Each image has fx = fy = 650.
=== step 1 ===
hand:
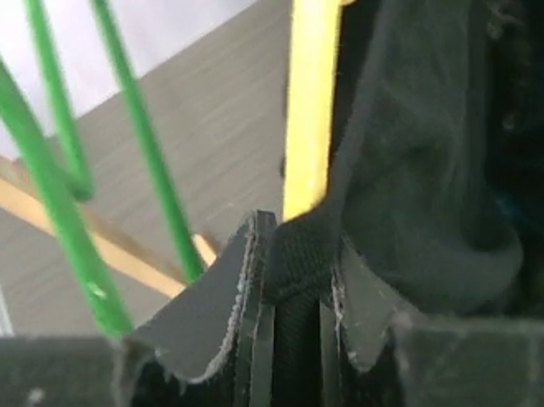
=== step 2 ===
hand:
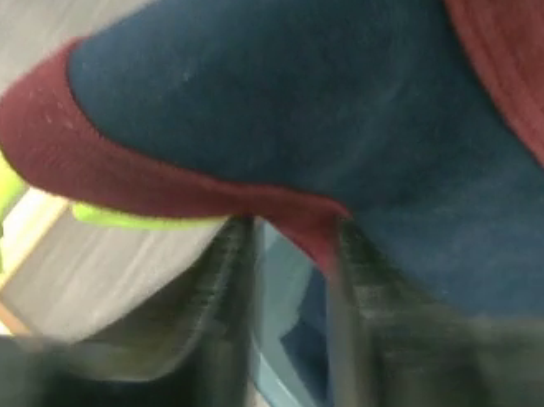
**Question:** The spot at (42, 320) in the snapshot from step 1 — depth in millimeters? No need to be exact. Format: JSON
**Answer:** {"result_mm": 742}

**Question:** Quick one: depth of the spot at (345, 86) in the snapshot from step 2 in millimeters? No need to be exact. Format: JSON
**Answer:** {"result_mm": 103}

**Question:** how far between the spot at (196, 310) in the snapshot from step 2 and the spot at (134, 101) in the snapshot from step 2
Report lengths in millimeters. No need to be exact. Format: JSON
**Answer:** {"result_mm": 36}

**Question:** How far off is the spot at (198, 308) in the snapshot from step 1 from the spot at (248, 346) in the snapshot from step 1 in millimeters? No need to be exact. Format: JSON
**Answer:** {"result_mm": 16}

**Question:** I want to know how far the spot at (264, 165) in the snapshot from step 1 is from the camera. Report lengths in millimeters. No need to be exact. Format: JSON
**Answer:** {"result_mm": 720}

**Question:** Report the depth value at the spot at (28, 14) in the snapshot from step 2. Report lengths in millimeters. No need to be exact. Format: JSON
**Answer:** {"result_mm": 579}

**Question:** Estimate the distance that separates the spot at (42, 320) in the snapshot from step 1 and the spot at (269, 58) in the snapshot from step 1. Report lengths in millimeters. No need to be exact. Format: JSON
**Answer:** {"result_mm": 394}

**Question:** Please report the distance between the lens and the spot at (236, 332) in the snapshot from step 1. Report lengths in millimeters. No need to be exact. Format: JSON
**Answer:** {"result_mm": 81}

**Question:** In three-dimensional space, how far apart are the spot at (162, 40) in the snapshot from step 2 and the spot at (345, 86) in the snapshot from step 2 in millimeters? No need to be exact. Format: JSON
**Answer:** {"result_mm": 30}

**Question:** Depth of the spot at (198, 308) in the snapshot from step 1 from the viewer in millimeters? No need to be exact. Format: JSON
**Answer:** {"result_mm": 90}

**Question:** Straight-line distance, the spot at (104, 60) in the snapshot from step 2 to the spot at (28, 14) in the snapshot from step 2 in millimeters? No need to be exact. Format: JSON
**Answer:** {"result_mm": 533}

